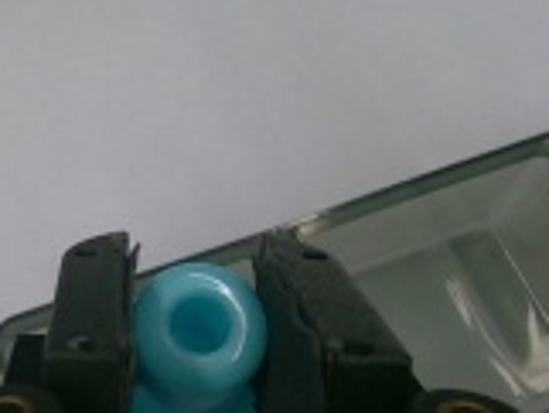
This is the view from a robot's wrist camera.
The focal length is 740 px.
- Is pixel (148, 114) more in the foreground than the little blue bead? If something is missing from the image, reply "unknown".
- no
- Pixel (199, 175) — depth?
- roughly 20.7 centimeters
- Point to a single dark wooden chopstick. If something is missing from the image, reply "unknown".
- unknown
